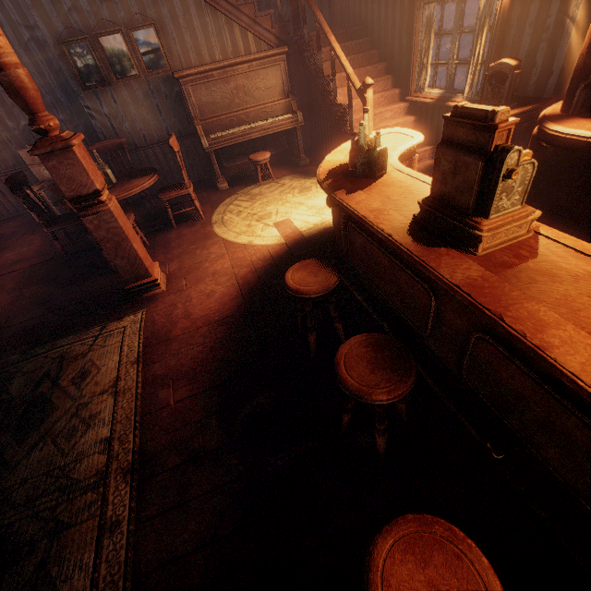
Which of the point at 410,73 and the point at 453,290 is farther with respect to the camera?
the point at 410,73

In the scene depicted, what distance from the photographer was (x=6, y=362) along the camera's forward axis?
2990 millimetres

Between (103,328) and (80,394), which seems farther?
(103,328)

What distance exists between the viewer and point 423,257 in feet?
5.17

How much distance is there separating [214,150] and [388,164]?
168 inches

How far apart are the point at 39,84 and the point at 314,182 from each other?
5702 mm

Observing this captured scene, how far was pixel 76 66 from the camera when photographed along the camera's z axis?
15.8 feet

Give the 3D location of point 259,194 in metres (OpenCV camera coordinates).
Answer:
(-0.64, -1.77, 5.17)

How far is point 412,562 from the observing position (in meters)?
0.92

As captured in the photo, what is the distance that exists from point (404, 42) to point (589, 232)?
14.3 ft

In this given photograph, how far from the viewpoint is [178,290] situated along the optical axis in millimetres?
3455

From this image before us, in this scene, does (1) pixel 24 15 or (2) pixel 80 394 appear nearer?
(2) pixel 80 394

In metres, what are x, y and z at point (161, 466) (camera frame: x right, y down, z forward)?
(-0.90, 1.14, 1.97)

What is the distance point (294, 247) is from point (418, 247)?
2159 mm

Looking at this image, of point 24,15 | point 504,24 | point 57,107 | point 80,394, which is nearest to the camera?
point 80,394

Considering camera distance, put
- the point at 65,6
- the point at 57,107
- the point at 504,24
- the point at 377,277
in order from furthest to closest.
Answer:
1. the point at 57,107
2. the point at 65,6
3. the point at 504,24
4. the point at 377,277

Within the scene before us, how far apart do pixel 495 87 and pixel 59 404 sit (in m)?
5.21

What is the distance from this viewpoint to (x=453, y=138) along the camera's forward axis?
1.49m

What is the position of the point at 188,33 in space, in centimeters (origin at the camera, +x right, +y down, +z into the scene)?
(-182, -448, 505)

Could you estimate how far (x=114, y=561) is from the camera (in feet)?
5.27

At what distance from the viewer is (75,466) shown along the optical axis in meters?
2.03

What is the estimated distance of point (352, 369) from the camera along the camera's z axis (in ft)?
4.83

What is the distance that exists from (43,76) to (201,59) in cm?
315
